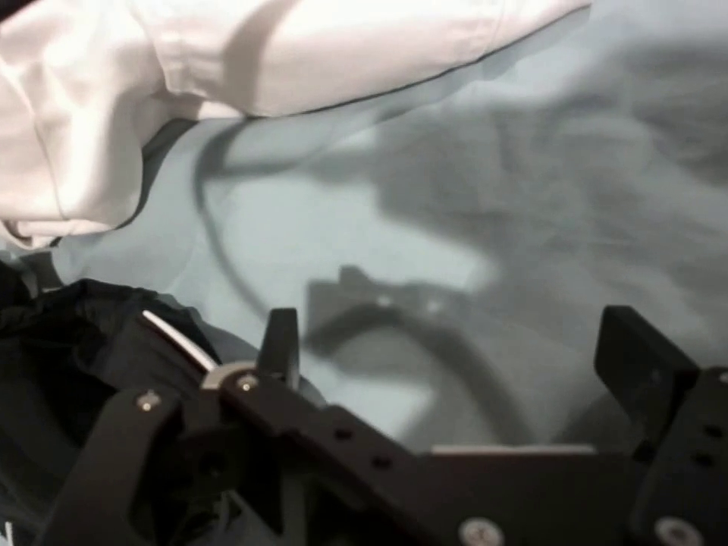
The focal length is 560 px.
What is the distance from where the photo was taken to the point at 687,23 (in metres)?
0.203

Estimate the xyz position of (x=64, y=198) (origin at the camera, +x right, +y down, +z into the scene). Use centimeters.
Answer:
(-11.5, -2.9, 21.1)

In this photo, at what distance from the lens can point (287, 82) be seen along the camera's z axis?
0.685ft

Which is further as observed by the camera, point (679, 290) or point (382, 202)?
point (382, 202)

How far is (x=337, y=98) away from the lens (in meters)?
0.223

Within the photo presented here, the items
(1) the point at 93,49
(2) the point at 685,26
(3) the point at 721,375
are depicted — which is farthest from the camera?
(2) the point at 685,26

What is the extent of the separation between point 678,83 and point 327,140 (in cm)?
13.2

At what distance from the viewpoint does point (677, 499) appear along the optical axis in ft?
0.249

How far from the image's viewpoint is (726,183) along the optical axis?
0.199 metres

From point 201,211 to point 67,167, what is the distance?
6.0 centimetres

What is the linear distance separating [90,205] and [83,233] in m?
0.041

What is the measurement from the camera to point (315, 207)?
0.237 metres

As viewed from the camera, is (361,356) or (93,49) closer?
(93,49)

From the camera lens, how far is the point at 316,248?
0.776ft

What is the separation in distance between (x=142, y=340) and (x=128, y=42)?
0.393 feet

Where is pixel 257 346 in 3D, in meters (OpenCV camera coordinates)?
(-0.047, 0.032, 0.243)

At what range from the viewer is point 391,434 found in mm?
228

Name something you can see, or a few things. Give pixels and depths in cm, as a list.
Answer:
- flattish black fabric cap (33, 379): 22.5 cm
